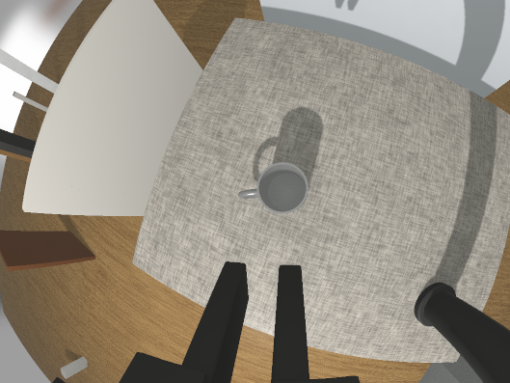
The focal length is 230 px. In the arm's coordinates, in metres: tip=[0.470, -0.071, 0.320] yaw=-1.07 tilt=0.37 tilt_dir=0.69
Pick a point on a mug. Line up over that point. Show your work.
Mug: pixel (280, 188)
Spot straight below the gripper: (293, 227)
Error right in the picture ≈ -0.024 m
Error up in the picture ≈ 0.067 m
Picture right, in the arm's axes = (cos(yaw), sin(yaw)) = (cos(-1.07), sin(-1.07)) = (0.480, -0.877)
Picture up, in the arm's axes = (-sin(yaw), cos(yaw)) = (0.877, 0.480)
Move = error right × picture right + error up × picture up = -0.024 × (0.480, -0.877) + 0.067 × (0.877, 0.480) = (0.047, 0.053) m
Goal = tip + move = (0.470, -0.071) + (0.047, 0.053) = (0.517, -0.018) m
Distance to move = √(0.047² + 0.053²) = 0.071 m
Lined up already (within 0.02 m)? 0.071 ≥ 0.02, so no
